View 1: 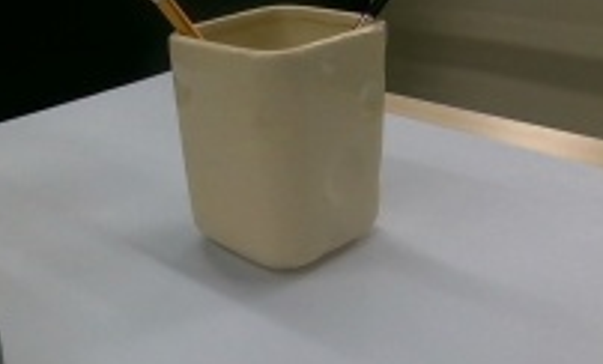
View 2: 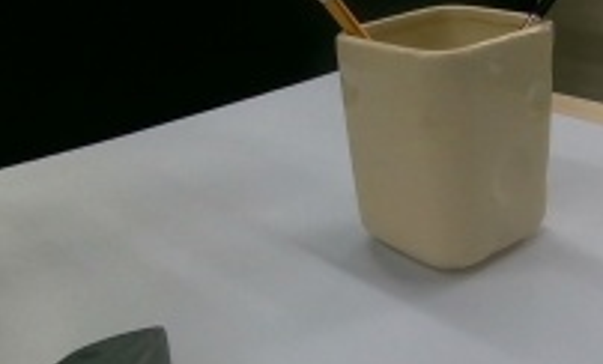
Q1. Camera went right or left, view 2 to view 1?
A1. right

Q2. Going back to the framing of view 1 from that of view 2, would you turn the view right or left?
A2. right

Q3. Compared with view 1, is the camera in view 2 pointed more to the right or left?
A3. left

